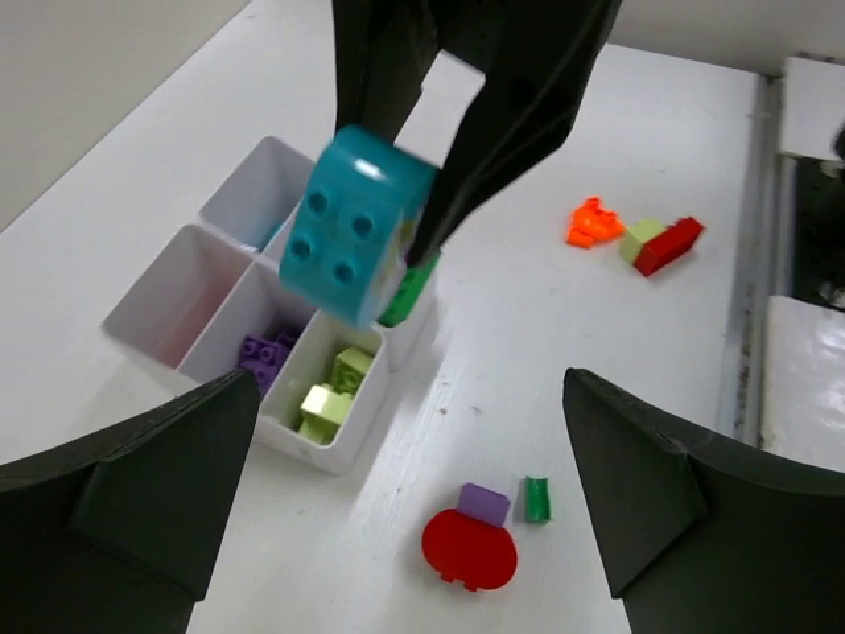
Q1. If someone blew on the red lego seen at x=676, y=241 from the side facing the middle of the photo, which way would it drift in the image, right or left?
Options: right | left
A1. right

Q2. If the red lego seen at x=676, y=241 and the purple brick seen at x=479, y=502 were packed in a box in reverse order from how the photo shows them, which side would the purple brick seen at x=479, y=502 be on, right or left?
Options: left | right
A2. right

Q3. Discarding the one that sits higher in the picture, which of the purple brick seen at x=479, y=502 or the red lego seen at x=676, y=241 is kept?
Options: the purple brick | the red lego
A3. the purple brick

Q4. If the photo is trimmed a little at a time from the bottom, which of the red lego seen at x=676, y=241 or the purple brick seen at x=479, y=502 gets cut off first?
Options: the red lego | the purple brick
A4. the purple brick

